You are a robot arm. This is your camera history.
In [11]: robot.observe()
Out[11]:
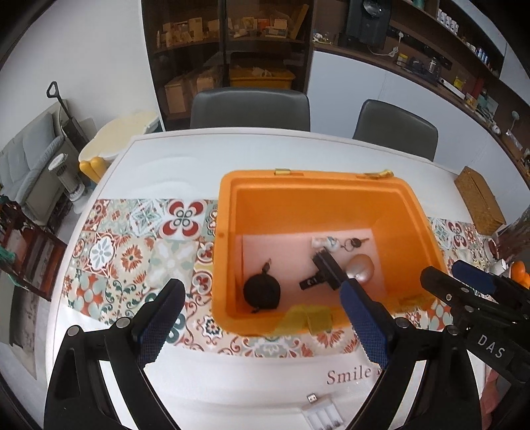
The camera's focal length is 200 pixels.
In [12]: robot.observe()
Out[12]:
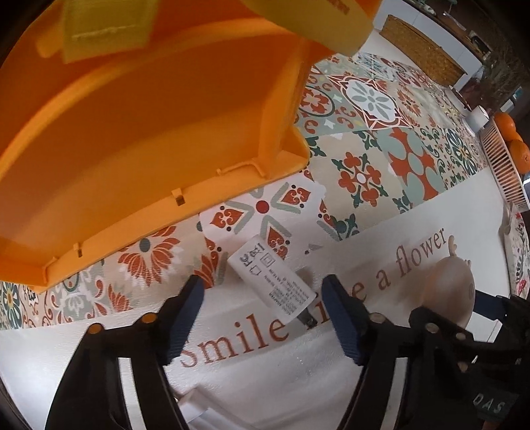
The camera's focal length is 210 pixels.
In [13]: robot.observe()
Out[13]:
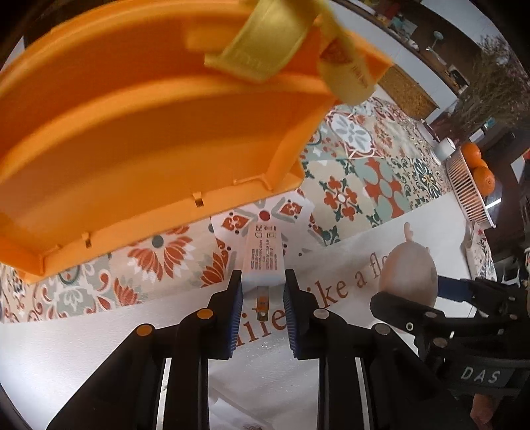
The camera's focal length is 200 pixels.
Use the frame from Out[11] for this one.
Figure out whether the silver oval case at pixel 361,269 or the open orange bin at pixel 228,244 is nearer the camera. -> Of the open orange bin at pixel 228,244 and the silver oval case at pixel 361,269, the lower depth value goes to the open orange bin.
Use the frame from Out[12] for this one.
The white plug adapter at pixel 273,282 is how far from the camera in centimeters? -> The estimated depth of the white plug adapter at pixel 273,282 from the camera is 9.8 cm.
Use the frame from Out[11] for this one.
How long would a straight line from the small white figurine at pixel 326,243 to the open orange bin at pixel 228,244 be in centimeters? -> The distance from the small white figurine at pixel 326,243 to the open orange bin at pixel 228,244 is 18.9 cm.
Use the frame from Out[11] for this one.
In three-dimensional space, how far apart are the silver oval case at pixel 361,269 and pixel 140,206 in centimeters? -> Straight-line distance, the silver oval case at pixel 361,269 to pixel 140,206: 46.7 cm.
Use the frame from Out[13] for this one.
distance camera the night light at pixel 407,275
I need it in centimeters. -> The depth at the night light at pixel 407,275 is 10.9 cm.
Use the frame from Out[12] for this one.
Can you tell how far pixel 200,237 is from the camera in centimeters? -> The camera is separated from pixel 200,237 by 13.7 cm.
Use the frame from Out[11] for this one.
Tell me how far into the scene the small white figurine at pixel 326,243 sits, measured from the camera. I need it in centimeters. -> The camera is separated from the small white figurine at pixel 326,243 by 32.9 cm.
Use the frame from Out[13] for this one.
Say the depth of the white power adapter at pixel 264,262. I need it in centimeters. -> The range from the camera to the white power adapter at pixel 264,262 is 11.5 cm.
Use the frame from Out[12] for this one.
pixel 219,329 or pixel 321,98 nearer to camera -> Of the two, pixel 219,329 and pixel 321,98, the one nearest the camera is pixel 219,329.
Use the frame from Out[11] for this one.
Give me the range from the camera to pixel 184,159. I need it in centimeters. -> The distance between the camera and pixel 184,159 comes out to 49.2 cm.
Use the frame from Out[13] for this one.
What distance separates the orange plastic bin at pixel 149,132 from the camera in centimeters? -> From the lens, the orange plastic bin at pixel 149,132 is about 7.2 cm away.
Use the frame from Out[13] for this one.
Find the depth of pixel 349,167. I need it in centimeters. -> From where the picture was taken, pixel 349,167 is about 23.3 cm away.
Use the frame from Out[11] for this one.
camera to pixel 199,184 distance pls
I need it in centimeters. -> Pixel 199,184 lies at roughly 44.4 cm from the camera.
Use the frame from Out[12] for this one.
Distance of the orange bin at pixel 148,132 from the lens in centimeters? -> The orange bin at pixel 148,132 sits 7.1 cm from the camera.
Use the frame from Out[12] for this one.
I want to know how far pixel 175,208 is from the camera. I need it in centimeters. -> From the lens, pixel 175,208 is about 12.4 cm away.
